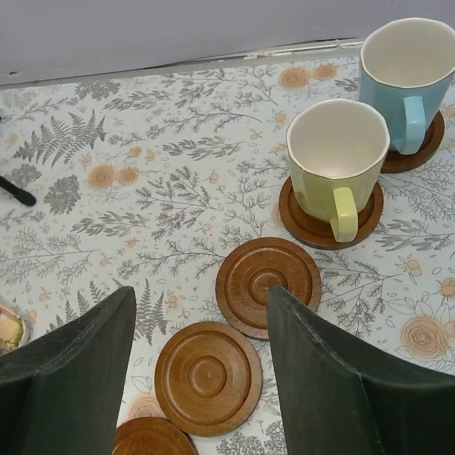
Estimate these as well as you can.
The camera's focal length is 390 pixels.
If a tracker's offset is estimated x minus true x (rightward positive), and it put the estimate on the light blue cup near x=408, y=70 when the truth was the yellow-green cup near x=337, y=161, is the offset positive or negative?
positive
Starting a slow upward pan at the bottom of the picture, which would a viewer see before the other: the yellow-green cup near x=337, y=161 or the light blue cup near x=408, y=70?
the yellow-green cup
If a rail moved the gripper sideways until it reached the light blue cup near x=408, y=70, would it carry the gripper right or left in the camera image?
right
